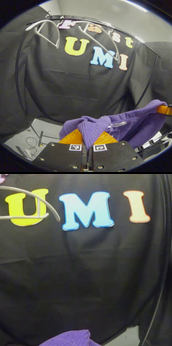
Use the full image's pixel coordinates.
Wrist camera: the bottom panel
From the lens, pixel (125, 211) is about 112.4 centimetres away.
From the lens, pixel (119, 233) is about 114.7 centimetres away.
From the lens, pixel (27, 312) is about 112.6 centimetres away.
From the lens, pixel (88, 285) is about 116.3 centimetres away.
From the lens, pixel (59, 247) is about 108.3 centimetres away.
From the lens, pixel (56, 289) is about 112.2 centimetres away.
